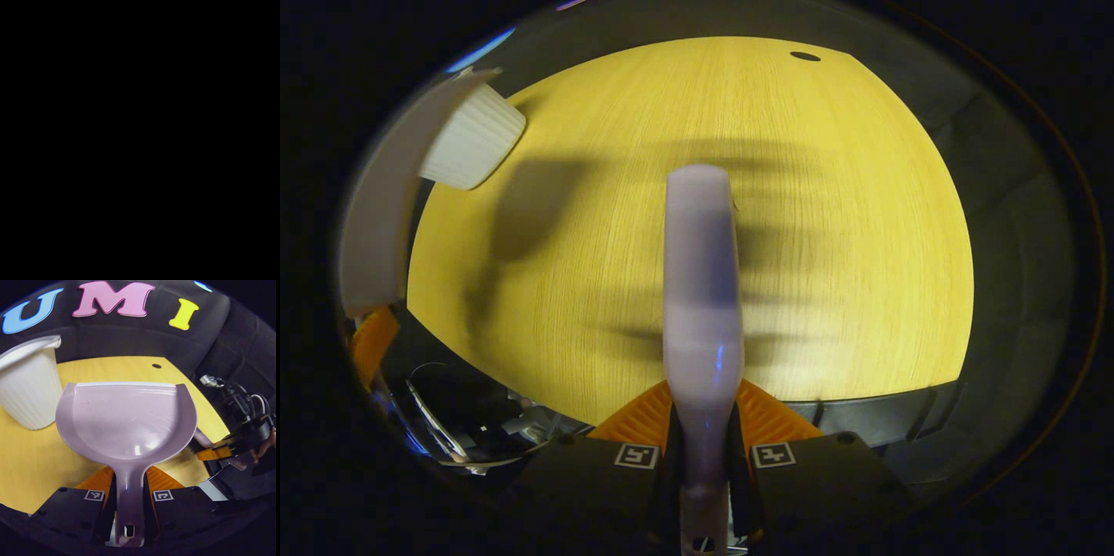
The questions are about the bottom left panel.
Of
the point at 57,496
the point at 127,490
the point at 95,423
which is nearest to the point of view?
the point at 57,496

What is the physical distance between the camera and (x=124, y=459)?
138 mm

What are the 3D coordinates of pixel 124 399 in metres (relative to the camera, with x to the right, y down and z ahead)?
(-0.018, -0.030, 0.168)

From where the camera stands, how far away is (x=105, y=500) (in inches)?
2.69

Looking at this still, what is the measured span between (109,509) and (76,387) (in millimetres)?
179

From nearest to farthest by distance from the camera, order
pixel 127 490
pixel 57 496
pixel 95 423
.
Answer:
pixel 57 496, pixel 127 490, pixel 95 423

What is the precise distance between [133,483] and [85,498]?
0.050m

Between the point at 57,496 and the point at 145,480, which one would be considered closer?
the point at 57,496

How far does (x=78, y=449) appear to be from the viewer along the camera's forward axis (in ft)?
0.395

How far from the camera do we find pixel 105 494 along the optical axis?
72 millimetres

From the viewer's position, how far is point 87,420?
154 mm

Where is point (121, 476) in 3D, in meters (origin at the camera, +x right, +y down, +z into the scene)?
(-0.015, 0.064, 0.105)

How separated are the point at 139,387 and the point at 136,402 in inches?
1.04

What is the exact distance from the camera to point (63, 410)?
14.1cm

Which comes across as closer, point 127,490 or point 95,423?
point 127,490

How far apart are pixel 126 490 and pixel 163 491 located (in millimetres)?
39

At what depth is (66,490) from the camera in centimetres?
6.7

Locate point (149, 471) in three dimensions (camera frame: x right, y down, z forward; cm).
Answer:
(1.3, 6.3, 11.7)

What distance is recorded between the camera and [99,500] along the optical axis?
6.2 centimetres

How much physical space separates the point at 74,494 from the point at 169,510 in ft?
0.218

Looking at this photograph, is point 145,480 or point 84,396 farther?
point 84,396

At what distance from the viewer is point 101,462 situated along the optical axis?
12.1cm

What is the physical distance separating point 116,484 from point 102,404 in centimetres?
11.8
